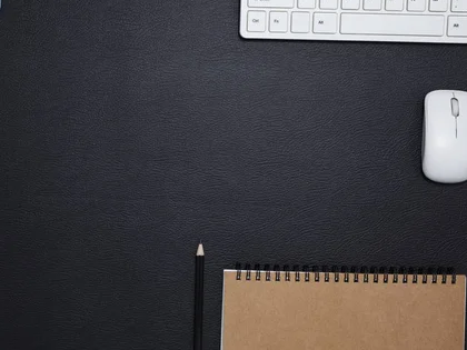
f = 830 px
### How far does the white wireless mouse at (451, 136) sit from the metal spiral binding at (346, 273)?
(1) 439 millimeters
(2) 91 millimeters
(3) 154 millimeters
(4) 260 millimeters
3

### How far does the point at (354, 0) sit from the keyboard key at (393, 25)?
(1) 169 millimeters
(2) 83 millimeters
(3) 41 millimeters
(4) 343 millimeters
3

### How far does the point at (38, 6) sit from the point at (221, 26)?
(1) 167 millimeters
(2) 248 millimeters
1

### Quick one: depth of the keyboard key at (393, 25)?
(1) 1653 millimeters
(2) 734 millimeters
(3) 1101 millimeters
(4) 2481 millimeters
2

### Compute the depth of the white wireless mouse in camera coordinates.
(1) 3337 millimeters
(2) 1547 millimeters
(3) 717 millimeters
3

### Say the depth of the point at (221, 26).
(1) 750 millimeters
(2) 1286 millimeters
1

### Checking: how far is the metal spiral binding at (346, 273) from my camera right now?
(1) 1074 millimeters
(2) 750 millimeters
2

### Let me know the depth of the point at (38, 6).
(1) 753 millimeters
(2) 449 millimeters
1

